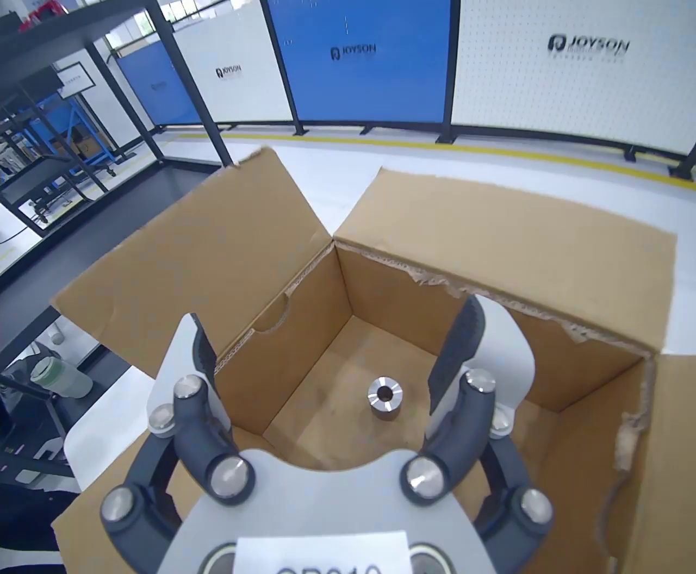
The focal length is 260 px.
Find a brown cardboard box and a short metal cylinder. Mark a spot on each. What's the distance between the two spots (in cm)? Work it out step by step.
Brown cardboard box: pixel (303, 316), depth ≈ 32.3 cm
Short metal cylinder: pixel (385, 393), depth ≈ 31.0 cm
Gap across the image ≈ 13.3 cm
Depth gap = 32.3 − 31.0 = 1.3 cm
Distance = √(gap across the image² + depth gap²) = √(13.3² + 1.3²) = 13.4 cm
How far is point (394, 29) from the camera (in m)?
1.697
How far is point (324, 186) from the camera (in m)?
1.937
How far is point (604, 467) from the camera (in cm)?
16.7
